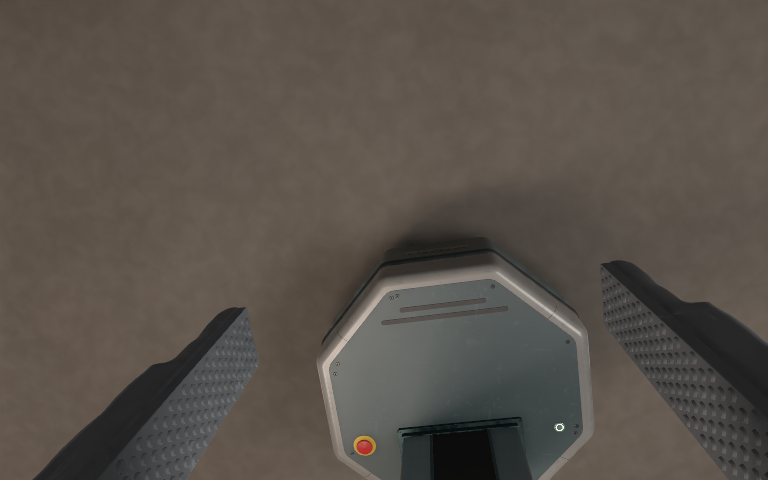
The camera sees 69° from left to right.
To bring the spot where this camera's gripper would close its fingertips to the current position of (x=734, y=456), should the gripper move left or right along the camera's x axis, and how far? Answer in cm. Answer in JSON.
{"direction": "right", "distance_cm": 5.8}

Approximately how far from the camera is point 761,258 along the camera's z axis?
127.9 centimetres

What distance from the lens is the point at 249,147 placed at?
1.30 meters

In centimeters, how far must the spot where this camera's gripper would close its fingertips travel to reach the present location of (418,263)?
94.1

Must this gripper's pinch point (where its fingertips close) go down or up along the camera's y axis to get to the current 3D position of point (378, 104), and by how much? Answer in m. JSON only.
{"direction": "up", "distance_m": 0.334}

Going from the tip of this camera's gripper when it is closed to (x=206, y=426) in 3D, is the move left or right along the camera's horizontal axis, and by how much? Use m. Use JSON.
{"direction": "left", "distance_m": 0.066}

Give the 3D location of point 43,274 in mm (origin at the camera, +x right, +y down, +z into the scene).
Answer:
(-867, 88, 1418)

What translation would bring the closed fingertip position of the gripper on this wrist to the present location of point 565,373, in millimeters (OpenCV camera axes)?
(345, 236, 897)

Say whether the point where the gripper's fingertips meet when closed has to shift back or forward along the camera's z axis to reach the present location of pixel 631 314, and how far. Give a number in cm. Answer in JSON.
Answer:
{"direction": "back", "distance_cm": 3.7}

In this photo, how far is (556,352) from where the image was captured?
1094 mm

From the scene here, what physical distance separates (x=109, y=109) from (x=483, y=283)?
94.9cm

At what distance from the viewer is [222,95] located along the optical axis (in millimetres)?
1277

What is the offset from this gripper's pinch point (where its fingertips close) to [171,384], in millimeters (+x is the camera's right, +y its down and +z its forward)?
(-72, 12, -54)

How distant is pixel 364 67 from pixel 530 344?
27.23 inches

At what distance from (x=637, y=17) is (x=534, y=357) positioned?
0.74m

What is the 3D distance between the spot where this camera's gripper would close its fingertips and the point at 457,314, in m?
0.90

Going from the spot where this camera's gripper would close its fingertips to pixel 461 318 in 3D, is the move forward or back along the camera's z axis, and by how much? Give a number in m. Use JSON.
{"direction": "forward", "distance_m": 0.885}

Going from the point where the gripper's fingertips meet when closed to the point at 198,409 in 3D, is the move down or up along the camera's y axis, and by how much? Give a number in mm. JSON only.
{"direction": "down", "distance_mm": 21}

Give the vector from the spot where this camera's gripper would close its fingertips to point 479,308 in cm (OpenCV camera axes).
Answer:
(17.2, 10.5, 87.8)

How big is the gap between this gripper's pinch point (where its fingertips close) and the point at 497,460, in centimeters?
92.2
